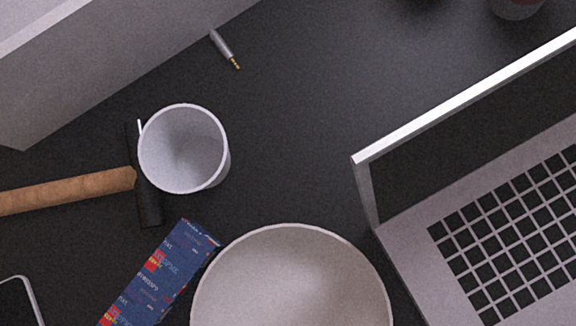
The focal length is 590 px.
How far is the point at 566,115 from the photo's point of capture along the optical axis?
1.857ft

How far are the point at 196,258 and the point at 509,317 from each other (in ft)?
1.002

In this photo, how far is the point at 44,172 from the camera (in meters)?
0.639

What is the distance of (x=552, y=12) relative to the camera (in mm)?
612

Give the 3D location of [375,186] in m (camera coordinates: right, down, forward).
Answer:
(0.066, 0.018, 0.447)

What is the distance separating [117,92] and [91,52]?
102 mm

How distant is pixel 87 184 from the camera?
0.606 m

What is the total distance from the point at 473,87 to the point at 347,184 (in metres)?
0.242

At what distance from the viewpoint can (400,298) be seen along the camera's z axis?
23.05 inches

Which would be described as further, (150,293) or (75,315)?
(75,315)

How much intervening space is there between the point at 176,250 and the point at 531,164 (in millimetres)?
358

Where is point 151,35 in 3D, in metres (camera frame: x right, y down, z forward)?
(-0.132, -0.124, 0.579)

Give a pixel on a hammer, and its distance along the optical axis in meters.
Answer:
(74, 191), 0.607 meters

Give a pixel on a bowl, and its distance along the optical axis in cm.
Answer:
(291, 305), 59.0 cm

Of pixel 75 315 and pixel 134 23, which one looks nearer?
pixel 134 23

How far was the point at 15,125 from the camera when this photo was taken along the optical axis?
1.919 feet

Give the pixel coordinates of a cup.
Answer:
(184,149)

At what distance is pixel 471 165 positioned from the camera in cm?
54.9

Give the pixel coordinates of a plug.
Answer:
[223, 47]

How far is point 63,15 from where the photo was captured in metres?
0.477
